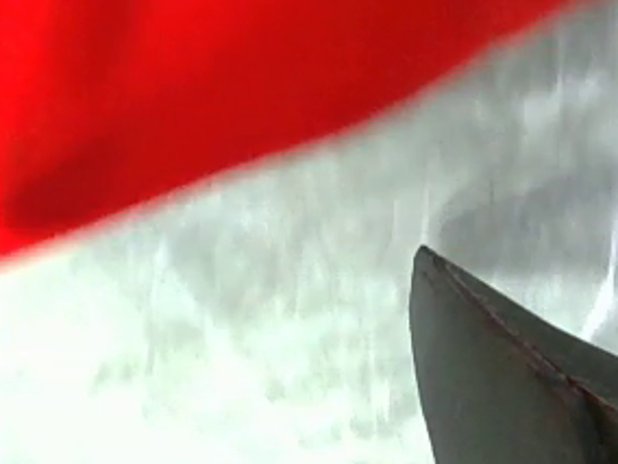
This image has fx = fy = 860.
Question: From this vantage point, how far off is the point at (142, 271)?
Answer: 167 mm

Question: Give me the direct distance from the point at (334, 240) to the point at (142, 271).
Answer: 39 mm

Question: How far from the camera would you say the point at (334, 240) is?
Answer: 158 mm

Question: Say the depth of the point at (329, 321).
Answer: 169 mm

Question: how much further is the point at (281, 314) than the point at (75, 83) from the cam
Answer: 27 mm

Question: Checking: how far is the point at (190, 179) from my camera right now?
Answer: 153 mm

